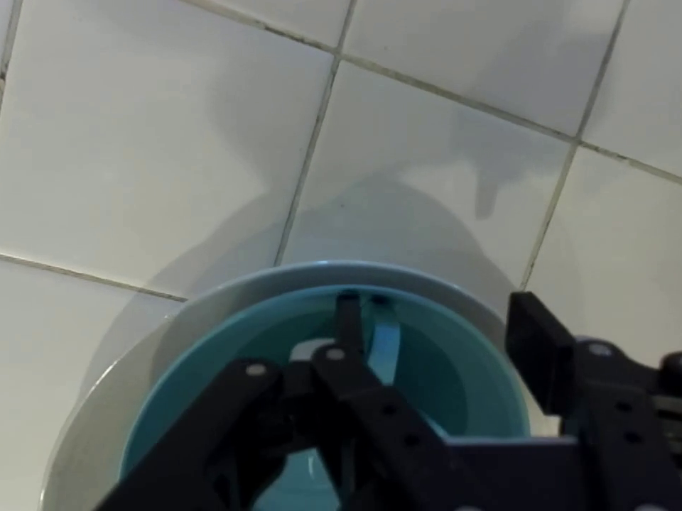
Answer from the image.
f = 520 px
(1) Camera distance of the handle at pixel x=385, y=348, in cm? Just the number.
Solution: 17.5
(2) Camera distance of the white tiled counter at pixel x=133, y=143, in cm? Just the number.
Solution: 19.7
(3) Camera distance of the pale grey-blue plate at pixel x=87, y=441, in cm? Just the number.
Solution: 18.9
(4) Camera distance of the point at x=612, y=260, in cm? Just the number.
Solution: 24.9
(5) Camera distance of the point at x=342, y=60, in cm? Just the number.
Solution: 20.6
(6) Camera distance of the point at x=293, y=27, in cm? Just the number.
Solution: 20.0
